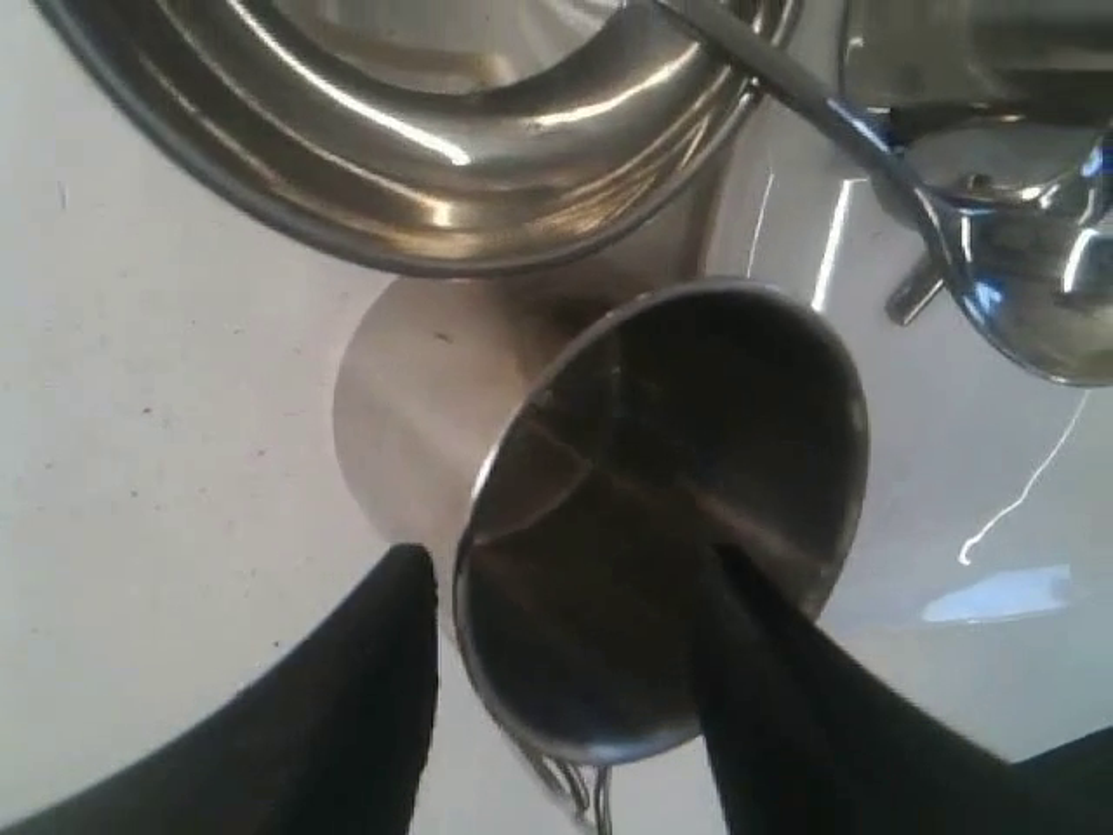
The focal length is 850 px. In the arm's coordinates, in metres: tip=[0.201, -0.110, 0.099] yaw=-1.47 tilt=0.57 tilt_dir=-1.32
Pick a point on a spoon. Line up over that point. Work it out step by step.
Spoon: at (1053, 326)
Where the gripper would land: (363, 439)
Gap right in the picture ≈ 0.103 m
Gap up in the picture ≈ 0.030 m
Picture right, in the arm's axes = (cos(yaw), sin(yaw)) = (cos(-1.47), sin(-1.47)) = (0.101, -0.995)
Picture up, in the arm's axes = (-sin(yaw), cos(yaw)) = (0.995, 0.101)
Move = gap right * picture right + gap up * picture up = 0.103 * (0.101, -0.995) + 0.030 * (0.995, 0.101) = (0.040, -0.099) m
New position = tip + move = (0.201, -0.110) + (0.040, -0.099) = (0.241, -0.209) m
Length of the move = sqrt(0.040^2 + (-0.099)^2) = 0.107 m
Lined up already (within 0.02 m)? 0.107 >= 0.02, so no
